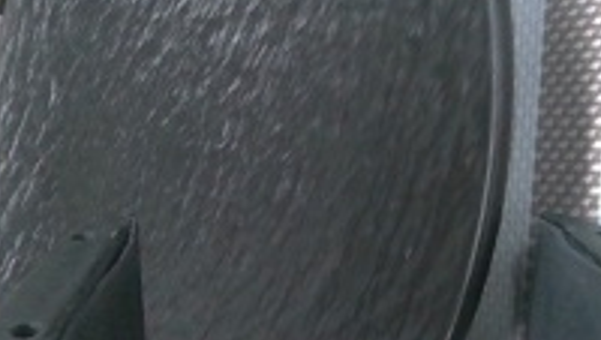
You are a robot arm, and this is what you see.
Query: In terms of depth, which comes first from the camera: the plate at (250,118) or pixel (341,320)?
Result: Pixel (341,320)
Query: In terms of depth, which comes first from the camera: pixel (455,31) or pixel (31,124)?
Result: Pixel (455,31)
Query: In terms of depth, which comes first from the camera: pixel (85,121) or pixel (521,302)?
Result: Pixel (521,302)
Query: In terms of depth, which comes first from the camera: pixel (308,115) or pixel (148,19)?
Result: Pixel (308,115)
Query: Pixel (148,19) and the plate at (250,118): distance?
Result: Approximately 5 cm
